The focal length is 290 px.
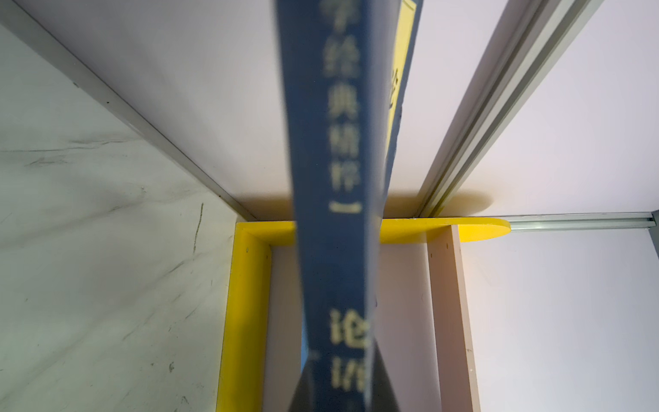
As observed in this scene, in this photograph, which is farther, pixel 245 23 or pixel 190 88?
pixel 190 88

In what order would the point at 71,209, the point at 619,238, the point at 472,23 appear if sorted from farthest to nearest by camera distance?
the point at 619,238 > the point at 71,209 > the point at 472,23

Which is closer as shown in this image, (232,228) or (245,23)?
(245,23)

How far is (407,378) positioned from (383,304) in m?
0.150

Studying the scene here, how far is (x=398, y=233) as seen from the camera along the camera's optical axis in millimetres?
598

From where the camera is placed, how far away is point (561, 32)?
0.649 feet

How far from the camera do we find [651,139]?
36.3 centimetres

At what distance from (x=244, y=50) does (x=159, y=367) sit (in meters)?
0.338

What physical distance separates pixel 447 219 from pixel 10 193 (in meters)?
0.532

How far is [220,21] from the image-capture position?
0.234 m

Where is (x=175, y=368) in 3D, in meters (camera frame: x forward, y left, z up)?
(0.381, 0.188, -0.185)

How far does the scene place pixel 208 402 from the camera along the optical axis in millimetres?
459

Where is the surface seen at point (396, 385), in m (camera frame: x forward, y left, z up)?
(0.650, -0.149, -0.363)

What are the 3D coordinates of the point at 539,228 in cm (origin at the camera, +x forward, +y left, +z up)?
(69.2, -52.2, -5.1)

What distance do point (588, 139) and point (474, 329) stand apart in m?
0.461

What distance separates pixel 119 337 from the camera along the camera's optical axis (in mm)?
298

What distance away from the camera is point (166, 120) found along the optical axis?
36.5cm

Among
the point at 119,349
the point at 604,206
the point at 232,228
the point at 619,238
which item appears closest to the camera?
the point at 119,349

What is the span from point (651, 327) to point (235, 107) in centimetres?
95.7

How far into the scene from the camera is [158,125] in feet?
1.221

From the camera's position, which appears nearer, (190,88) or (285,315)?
(190,88)

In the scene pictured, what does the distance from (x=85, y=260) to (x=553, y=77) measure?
1.486 feet

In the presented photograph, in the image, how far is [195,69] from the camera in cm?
28.4
